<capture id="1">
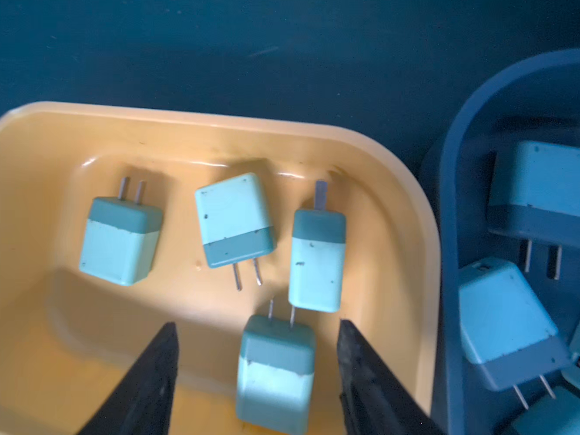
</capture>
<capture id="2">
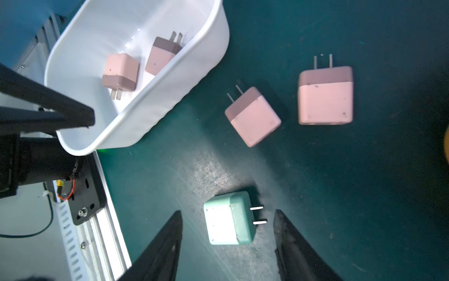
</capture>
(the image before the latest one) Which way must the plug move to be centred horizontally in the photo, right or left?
Right
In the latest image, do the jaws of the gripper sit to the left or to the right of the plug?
Left
